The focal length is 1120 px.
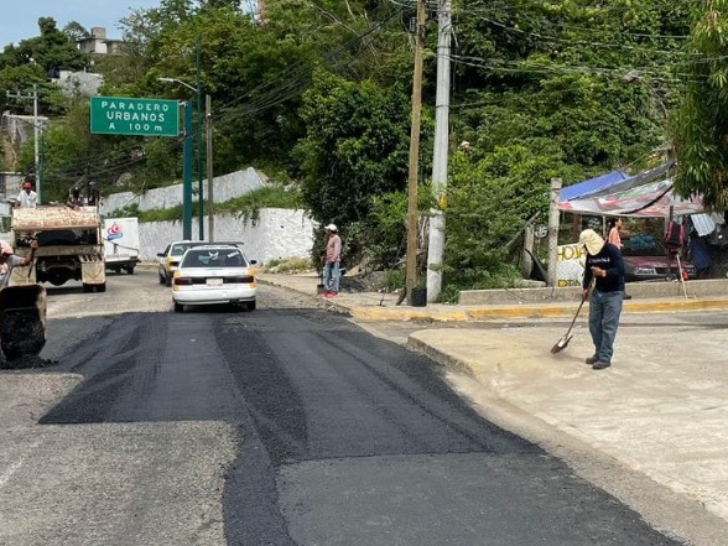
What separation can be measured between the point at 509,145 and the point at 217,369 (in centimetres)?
1939

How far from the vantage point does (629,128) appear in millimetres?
36224

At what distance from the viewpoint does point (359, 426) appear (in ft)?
33.8

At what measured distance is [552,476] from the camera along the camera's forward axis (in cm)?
837

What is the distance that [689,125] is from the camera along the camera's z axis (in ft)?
84.9

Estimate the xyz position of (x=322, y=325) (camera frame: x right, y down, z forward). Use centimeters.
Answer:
(-79, 99, 2151)

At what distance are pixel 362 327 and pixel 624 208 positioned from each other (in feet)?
28.3

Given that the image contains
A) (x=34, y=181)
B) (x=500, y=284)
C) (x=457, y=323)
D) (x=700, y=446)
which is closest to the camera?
(x=700, y=446)

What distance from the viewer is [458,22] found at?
4028 cm

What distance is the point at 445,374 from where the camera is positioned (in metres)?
14.4

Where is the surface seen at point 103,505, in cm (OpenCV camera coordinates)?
(-171, 153, 741)

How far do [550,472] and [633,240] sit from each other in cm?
2250

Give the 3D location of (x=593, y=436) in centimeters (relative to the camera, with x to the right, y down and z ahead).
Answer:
(207, 147, 1003)

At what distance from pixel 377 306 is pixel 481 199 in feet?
11.3

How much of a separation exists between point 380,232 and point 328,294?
4.47m

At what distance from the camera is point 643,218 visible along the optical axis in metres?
30.8

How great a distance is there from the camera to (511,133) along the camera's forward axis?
36034 millimetres

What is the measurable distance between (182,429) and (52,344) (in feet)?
26.2

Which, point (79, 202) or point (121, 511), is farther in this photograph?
point (79, 202)

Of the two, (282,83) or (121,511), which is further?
(282,83)

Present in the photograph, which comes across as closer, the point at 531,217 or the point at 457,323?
the point at 457,323

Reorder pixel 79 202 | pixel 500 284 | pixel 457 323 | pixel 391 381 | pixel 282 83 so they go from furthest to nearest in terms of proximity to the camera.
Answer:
1. pixel 282 83
2. pixel 79 202
3. pixel 500 284
4. pixel 457 323
5. pixel 391 381

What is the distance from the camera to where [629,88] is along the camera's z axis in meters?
36.9
